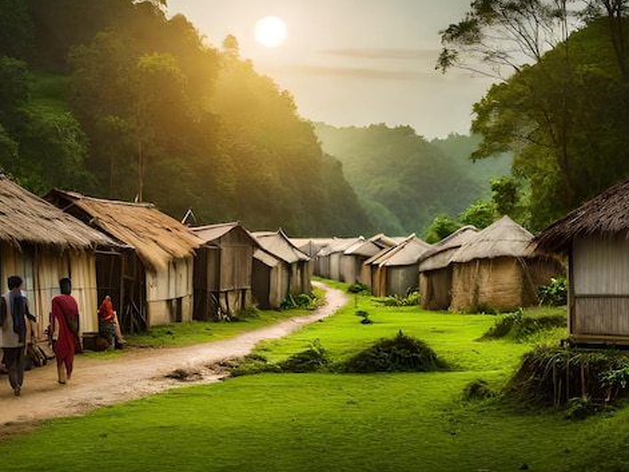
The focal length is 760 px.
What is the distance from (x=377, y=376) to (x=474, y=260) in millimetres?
17629

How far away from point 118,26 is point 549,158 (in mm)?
53726

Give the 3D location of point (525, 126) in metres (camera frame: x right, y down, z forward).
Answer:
(11.24, -5.84, 40.63)

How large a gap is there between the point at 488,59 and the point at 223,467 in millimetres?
33829

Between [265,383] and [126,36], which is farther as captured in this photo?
[126,36]

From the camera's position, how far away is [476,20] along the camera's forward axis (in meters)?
38.5

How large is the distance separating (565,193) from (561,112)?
4.47m

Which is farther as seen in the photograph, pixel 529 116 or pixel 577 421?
pixel 529 116

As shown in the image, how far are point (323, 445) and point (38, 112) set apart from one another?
5377cm

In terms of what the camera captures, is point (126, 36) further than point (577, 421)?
Yes

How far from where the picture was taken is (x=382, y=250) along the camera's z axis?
183 feet

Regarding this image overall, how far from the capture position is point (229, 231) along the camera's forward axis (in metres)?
30.2

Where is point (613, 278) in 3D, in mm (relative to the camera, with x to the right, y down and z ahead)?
(5418, 774, 13868)

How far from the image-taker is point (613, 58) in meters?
37.7

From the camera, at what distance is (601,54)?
38886mm

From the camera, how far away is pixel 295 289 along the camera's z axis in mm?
39140

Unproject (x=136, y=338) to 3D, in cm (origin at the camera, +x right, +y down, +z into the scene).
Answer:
(-505, 292, 2150)

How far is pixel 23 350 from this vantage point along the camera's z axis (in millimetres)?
12873

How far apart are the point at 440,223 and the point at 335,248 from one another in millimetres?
9312

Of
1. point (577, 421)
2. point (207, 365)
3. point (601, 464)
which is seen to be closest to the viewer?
point (601, 464)

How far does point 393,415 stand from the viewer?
11.2 m

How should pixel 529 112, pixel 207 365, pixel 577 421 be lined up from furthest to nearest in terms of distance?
pixel 529 112 > pixel 207 365 > pixel 577 421

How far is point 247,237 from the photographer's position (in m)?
32.5
